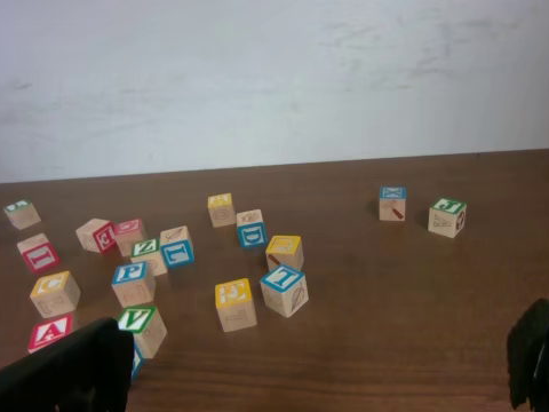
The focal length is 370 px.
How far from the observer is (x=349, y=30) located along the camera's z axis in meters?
0.516

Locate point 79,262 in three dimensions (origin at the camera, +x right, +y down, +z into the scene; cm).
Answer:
(-23.6, 6.9, 46.8)

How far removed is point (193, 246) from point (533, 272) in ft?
1.197

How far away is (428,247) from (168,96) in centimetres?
46.2

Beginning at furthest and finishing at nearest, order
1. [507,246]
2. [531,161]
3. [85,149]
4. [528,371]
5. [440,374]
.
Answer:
[85,149] > [531,161] > [507,246] > [440,374] > [528,371]

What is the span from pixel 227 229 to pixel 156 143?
268mm

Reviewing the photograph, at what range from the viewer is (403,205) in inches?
16.80

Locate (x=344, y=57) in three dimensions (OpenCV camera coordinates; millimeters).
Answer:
(104, -217, 536)

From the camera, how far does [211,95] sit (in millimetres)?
600

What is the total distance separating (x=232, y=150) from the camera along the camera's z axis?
0.643 metres

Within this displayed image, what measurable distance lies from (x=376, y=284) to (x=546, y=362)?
0.924 feet

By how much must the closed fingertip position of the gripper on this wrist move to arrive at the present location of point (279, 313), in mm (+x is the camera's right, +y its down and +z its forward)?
(-2, 62, 242)

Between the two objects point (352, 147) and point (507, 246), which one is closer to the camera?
point (507, 246)

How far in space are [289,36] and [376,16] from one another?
125mm

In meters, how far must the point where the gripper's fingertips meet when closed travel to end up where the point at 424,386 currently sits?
0.209

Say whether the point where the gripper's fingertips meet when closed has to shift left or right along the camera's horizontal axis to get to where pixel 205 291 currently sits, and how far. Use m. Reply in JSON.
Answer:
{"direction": "left", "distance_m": 0.077}

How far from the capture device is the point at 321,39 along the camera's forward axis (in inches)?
20.82

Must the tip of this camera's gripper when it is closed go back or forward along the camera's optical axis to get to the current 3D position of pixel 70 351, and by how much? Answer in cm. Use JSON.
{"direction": "back", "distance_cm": 2.0}

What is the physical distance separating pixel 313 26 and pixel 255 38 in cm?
8.7

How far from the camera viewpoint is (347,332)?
30.7 cm

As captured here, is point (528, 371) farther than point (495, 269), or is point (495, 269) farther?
point (495, 269)

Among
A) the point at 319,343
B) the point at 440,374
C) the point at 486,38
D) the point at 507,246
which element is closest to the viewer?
the point at 440,374

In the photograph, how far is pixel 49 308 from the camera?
382 mm

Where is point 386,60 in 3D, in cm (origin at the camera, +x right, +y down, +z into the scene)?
(16.2, -21.2, 52.6)

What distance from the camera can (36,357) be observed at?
0.071m

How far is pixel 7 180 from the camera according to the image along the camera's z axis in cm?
75.9
